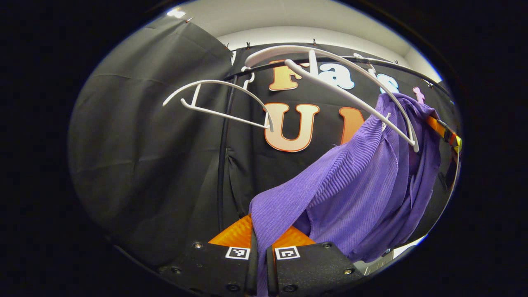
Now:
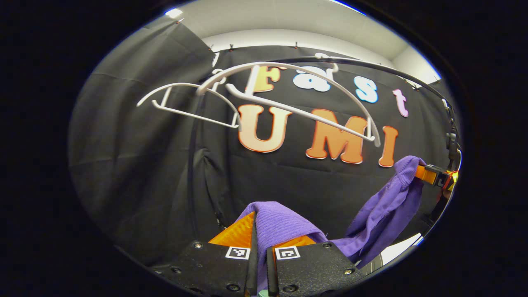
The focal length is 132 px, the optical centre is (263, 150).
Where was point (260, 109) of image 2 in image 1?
[286, 107]
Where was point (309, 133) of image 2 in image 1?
[337, 132]
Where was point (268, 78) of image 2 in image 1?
[291, 76]
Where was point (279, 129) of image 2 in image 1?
[306, 128]
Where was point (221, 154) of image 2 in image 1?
[245, 154]
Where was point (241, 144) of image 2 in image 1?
[268, 143]
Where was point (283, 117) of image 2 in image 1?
[310, 115]
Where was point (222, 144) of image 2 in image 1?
[247, 144]
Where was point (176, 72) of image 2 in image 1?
[195, 71]
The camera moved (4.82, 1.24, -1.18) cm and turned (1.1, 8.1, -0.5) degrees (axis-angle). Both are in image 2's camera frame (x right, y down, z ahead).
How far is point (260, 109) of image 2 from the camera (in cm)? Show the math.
In image 1: (286, 107)
Lens distortion: too large to triangulate
Depth by eye ≈ 73.8 cm
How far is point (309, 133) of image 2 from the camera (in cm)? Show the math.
In image 1: (337, 132)
Lens distortion: too large to triangulate
Depth by eye ≈ 67.1 cm
